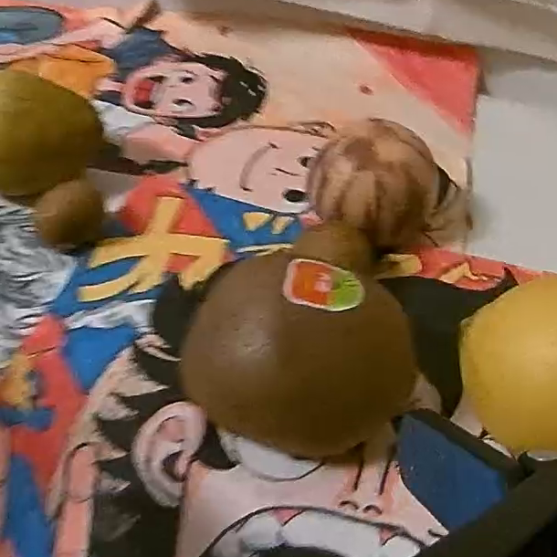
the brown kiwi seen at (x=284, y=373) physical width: 6.4 cm
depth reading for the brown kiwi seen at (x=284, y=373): 17.4 cm
